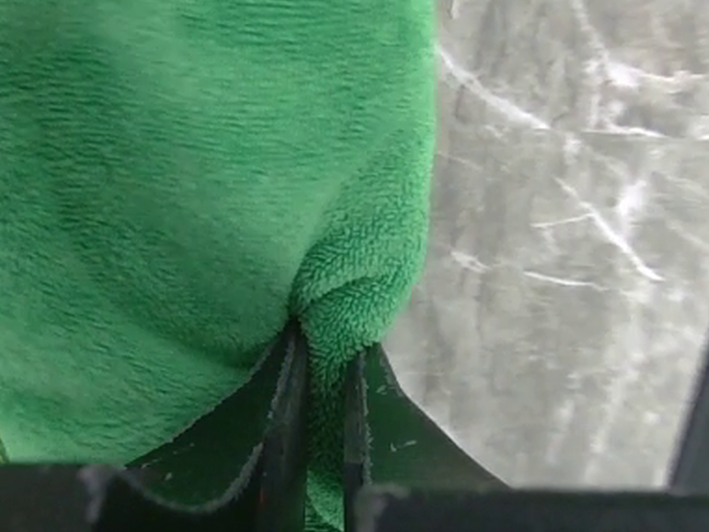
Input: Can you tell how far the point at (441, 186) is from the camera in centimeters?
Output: 16.6
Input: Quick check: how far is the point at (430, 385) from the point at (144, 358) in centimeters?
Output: 8.6
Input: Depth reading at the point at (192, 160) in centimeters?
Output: 10.8
